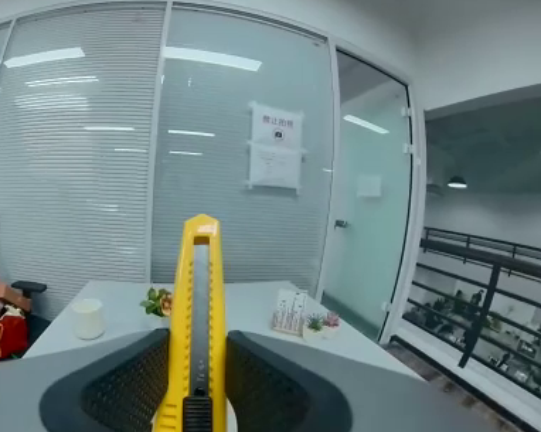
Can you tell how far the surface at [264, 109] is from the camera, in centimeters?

roughly 114.6 cm

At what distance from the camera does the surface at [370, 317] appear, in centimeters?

roughly 174.5 cm

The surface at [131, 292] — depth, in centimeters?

roughly 69.3 cm

